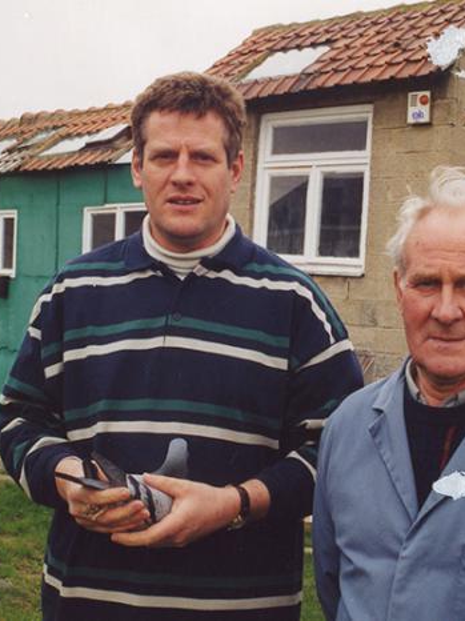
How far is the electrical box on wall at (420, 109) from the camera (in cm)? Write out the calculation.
Edge pixels: (418, 91), (418, 124)
True span ≈ 20.0 cm
Span in the image = 124 − 91 = 33 px
Focal length ≈ 850 px
Distance from the camera = focal length × true span ÷ span in the image = 850 × 20.0 ÷ 33 = 515.2 cm
